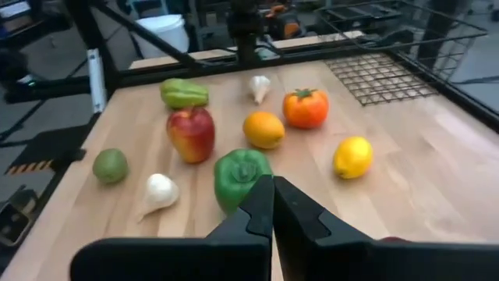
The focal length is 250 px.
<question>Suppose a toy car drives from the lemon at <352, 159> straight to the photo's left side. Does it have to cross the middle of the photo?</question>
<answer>Yes</answer>
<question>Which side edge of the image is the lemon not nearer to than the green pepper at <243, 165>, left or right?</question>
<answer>Left</answer>
